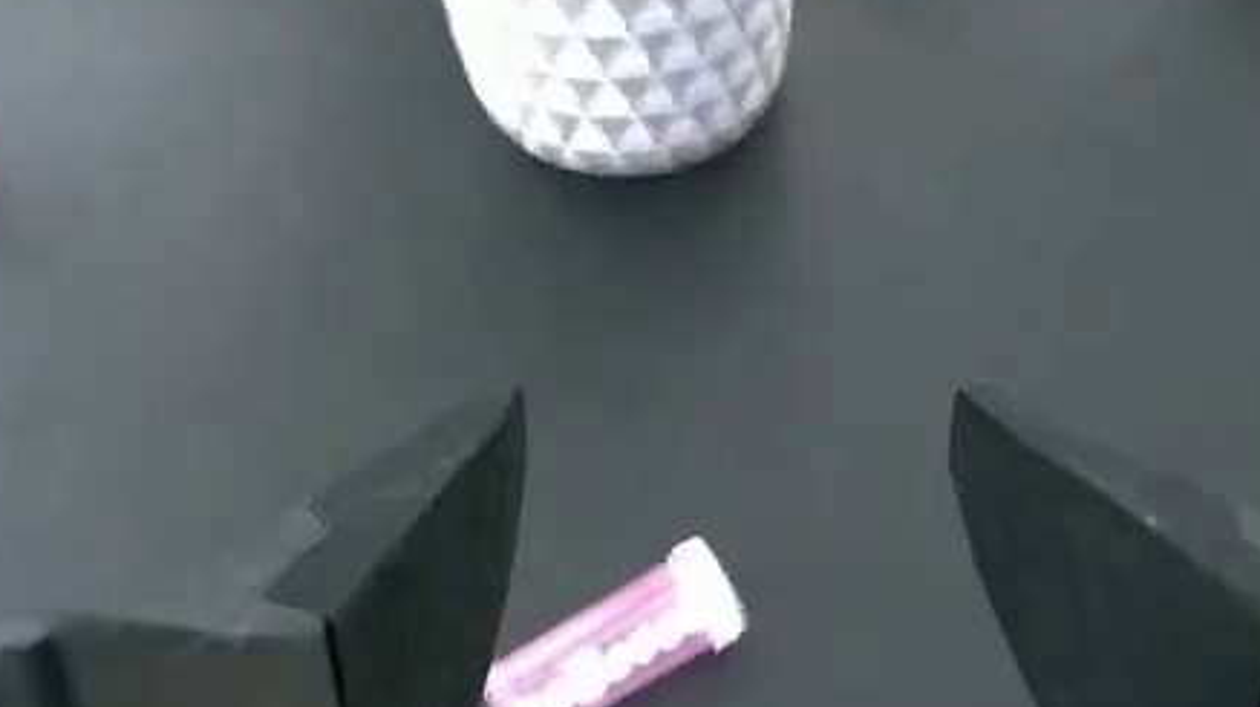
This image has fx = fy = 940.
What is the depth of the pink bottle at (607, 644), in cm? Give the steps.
Physical span: about 2.2 cm
Edge pixels: (588, 609), (632, 690)
Span in the image = sqrt((632 - 588)^2 + (690 - 609)^2) = 92 px
Distance = focal length * physical span / span in the image = 940 * 2.2 / 92 = 22.5 cm
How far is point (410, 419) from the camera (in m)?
0.288
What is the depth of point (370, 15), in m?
0.406
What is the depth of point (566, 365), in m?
0.298
